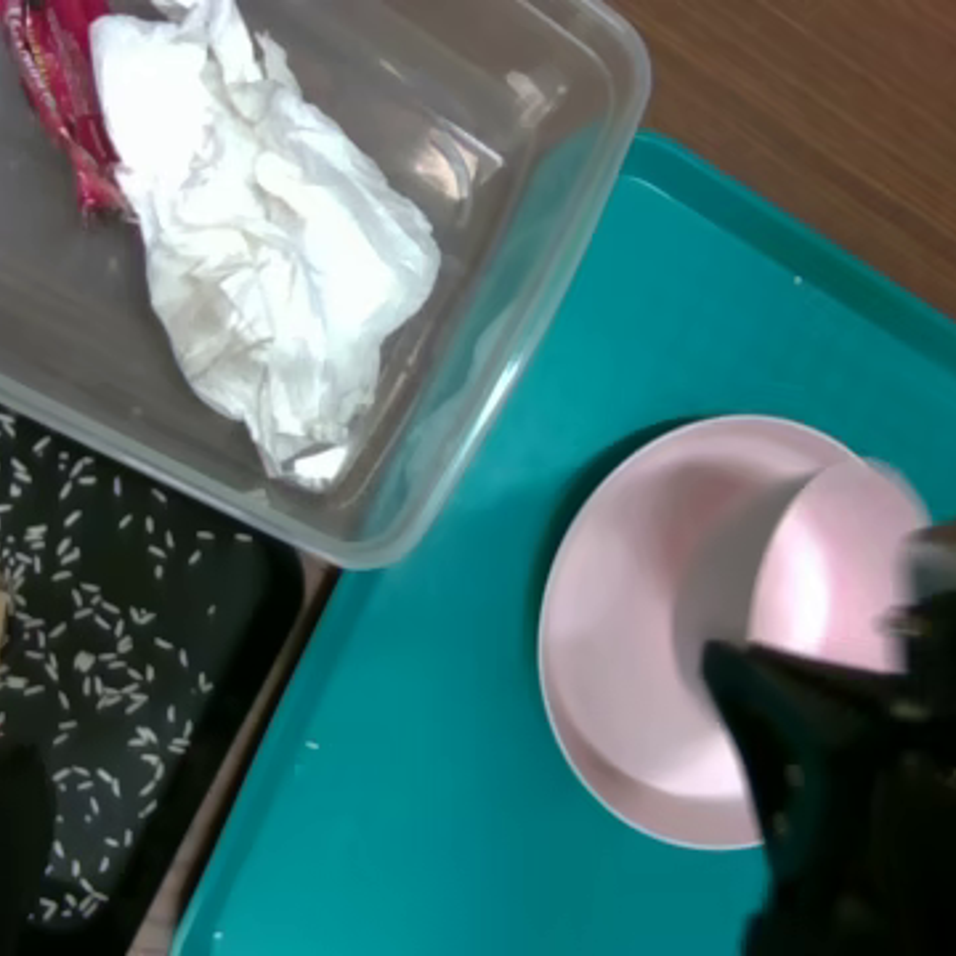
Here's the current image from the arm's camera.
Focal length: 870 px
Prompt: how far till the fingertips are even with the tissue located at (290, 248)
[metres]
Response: 0.23

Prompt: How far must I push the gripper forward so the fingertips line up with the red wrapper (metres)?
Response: 0.23

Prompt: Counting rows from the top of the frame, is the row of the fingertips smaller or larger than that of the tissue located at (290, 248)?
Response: larger

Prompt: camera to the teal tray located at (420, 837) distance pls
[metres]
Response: 0.36

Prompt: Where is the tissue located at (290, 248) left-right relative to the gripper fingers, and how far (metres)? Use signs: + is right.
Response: -0.06

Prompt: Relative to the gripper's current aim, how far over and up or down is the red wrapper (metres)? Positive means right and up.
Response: -0.13, 0.06

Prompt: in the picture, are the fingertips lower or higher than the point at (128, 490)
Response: lower

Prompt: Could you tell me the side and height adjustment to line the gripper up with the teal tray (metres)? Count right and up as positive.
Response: -0.02, -0.22

